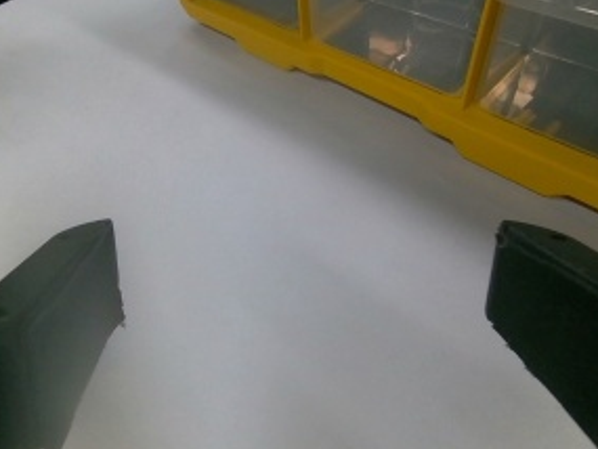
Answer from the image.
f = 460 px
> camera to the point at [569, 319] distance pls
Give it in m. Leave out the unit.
0.081
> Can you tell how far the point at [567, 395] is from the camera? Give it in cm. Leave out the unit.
8.3
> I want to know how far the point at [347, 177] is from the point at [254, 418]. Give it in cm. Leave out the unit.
14.1
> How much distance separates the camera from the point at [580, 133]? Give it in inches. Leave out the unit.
9.2
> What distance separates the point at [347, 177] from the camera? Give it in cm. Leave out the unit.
26.8
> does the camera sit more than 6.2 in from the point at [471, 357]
Yep.
